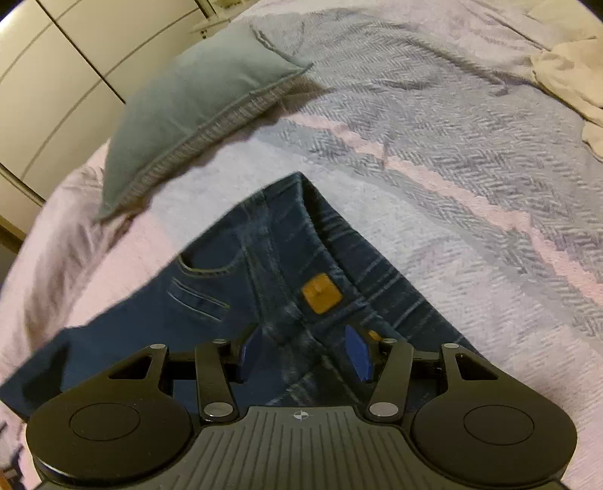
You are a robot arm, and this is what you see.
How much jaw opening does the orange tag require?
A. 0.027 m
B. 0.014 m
A
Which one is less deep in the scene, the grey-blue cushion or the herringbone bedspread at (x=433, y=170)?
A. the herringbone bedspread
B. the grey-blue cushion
A
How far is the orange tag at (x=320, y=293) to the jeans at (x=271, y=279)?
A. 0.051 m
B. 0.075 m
A
